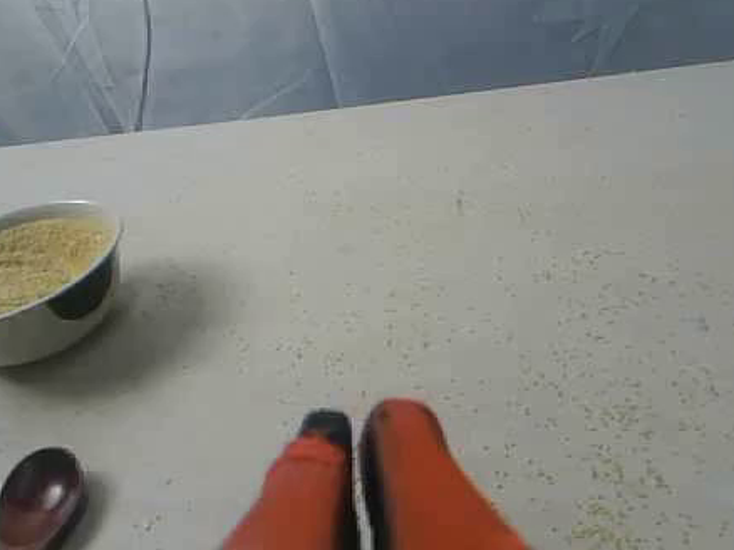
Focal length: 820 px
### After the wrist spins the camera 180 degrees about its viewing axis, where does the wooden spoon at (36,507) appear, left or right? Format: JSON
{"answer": "right"}

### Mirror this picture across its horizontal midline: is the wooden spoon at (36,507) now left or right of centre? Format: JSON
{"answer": "left"}

